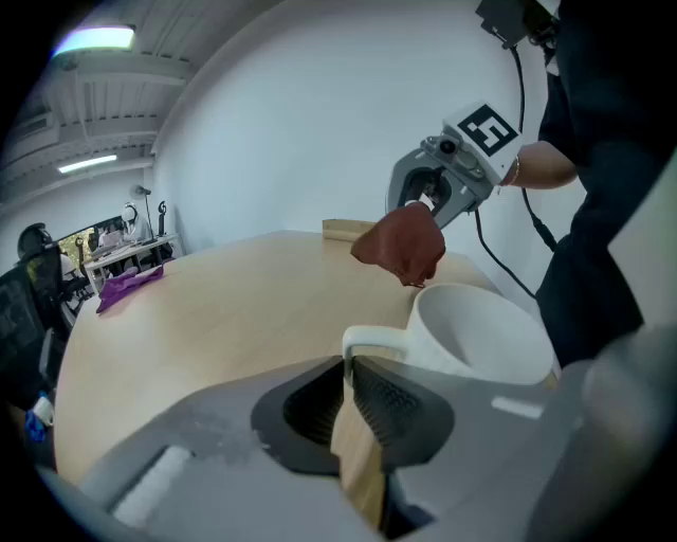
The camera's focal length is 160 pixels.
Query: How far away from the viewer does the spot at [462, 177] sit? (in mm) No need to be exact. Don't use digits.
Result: one hundred forty-one millimetres
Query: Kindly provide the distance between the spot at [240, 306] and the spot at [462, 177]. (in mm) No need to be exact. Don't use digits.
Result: three hundred fifty-one millimetres
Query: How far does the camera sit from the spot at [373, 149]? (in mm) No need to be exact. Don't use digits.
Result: six hundred one millimetres
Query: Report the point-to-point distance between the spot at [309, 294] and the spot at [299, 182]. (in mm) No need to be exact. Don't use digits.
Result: seven hundred seventy millimetres
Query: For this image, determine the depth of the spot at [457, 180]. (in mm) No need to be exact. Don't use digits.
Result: one hundred forty-five millimetres
